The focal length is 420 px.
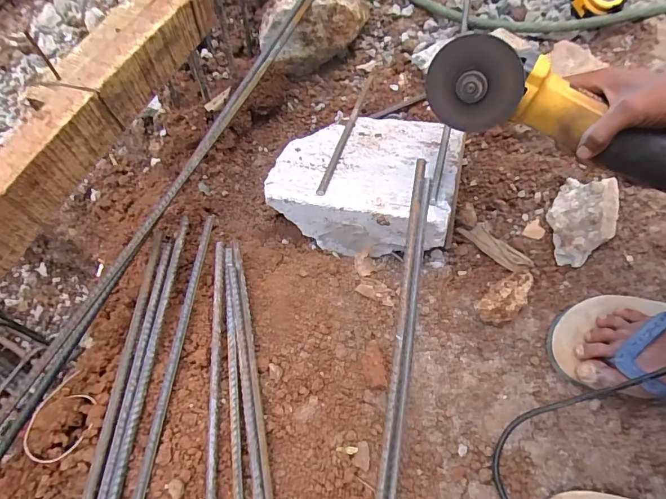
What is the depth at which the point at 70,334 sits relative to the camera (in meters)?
0.453

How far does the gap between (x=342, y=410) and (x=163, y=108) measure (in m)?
0.669

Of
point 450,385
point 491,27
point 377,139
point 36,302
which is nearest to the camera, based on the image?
point 450,385

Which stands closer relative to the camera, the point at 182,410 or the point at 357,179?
the point at 182,410

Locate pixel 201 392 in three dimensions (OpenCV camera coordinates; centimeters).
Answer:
(-13.9, 15.1, 43.9)

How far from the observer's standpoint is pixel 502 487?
1.437 feet

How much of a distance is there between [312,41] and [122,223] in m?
0.493

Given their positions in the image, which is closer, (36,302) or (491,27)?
(491,27)

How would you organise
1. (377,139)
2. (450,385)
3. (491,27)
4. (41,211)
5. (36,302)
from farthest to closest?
(36,302) > (491,27) > (377,139) > (450,385) > (41,211)

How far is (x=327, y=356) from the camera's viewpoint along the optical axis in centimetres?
48.3

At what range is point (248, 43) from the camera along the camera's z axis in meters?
0.813

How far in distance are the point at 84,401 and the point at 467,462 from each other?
41.3 cm

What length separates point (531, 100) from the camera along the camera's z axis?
1.348ft

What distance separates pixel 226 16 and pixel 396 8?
342mm

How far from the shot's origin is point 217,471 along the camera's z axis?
40.7 centimetres

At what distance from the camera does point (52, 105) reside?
421 mm

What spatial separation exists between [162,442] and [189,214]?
1.013 feet

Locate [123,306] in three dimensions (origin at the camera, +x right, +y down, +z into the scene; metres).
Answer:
(-0.284, 0.077, 0.565)

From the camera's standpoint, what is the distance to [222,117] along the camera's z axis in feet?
1.885

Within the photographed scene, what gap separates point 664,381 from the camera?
42.8cm

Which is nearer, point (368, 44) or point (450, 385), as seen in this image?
point (450, 385)

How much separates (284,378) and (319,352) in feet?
0.165

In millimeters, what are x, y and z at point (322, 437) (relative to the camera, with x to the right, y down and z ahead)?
(-11, 198, 439)
